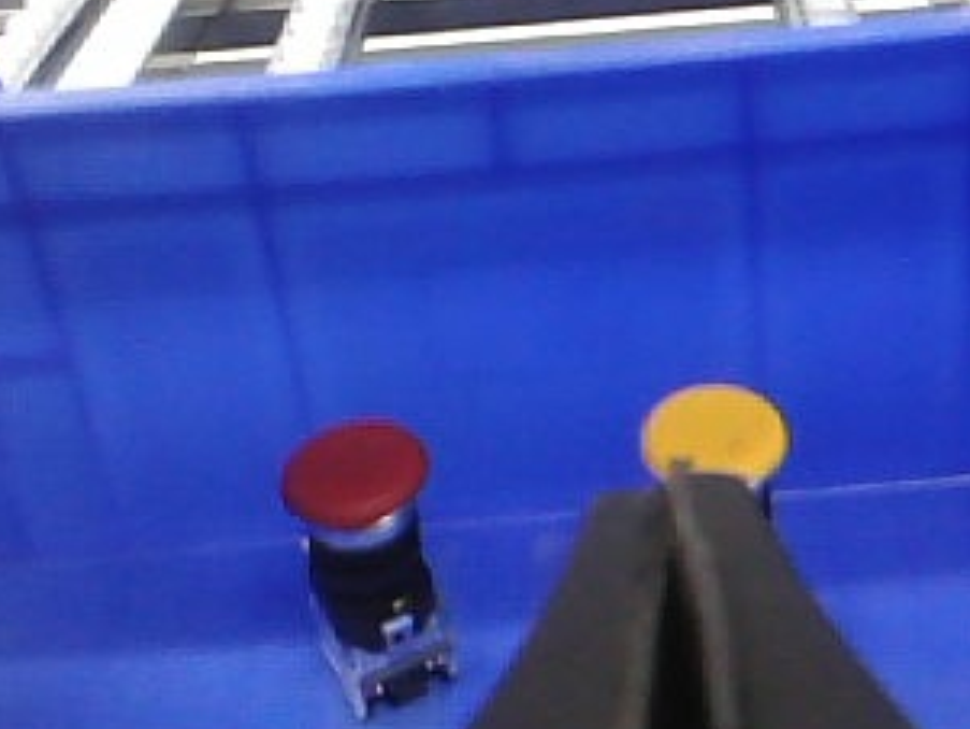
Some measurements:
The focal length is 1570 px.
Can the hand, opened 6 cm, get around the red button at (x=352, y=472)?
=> Yes.
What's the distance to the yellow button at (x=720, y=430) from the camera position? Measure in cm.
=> Roughly 41 cm.
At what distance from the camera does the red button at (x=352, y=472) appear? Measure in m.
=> It's roughly 0.41 m from the lens.
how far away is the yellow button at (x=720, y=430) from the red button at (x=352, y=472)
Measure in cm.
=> 9 cm
